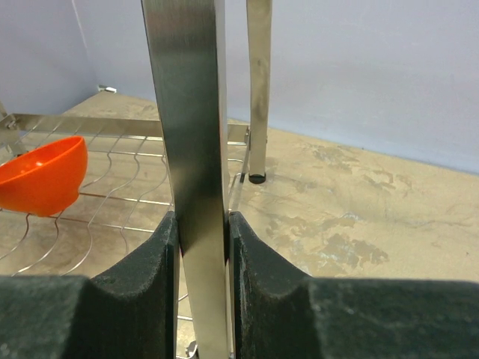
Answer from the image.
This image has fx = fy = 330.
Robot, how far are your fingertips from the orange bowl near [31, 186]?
216 mm.
